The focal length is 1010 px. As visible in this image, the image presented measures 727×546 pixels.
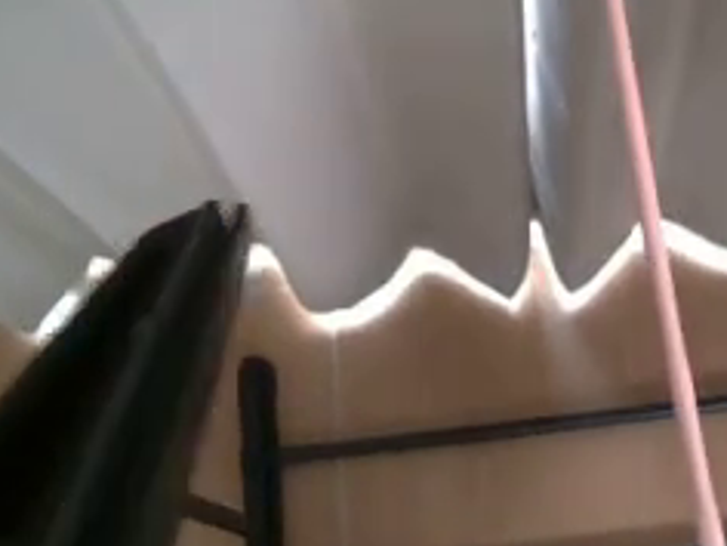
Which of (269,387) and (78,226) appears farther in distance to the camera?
(269,387)

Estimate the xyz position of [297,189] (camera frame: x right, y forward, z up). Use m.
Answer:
(-0.057, 0.930, 0.076)

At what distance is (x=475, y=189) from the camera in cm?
95.9

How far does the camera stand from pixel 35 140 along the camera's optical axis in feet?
2.814

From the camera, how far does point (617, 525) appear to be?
3.618ft

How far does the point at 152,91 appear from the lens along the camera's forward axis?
2.622 feet

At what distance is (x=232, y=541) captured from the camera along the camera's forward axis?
1.175 m

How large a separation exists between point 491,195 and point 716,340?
0.384 metres

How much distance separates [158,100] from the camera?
81.5 centimetres

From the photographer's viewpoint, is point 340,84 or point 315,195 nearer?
point 340,84

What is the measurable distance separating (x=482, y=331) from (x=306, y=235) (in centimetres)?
29.5

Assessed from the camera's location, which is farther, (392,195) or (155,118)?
(392,195)

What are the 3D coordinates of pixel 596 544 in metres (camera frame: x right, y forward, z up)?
(0.260, 1.099, -0.302)

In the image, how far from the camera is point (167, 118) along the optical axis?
842mm

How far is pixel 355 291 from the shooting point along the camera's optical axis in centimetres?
120.4

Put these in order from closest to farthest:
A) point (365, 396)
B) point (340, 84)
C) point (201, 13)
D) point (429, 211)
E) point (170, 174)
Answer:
point (201, 13) < point (340, 84) < point (170, 174) < point (429, 211) < point (365, 396)

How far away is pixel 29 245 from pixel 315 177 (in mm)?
378

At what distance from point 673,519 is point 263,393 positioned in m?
0.491

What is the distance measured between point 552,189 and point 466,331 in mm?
311

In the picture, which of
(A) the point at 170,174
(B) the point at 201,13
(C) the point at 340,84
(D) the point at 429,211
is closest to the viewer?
(B) the point at 201,13

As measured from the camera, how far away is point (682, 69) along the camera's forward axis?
2.754ft

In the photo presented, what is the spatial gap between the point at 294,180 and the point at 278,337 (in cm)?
37.7

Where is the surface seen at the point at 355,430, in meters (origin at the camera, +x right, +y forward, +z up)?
(-0.005, 1.192, -0.183)
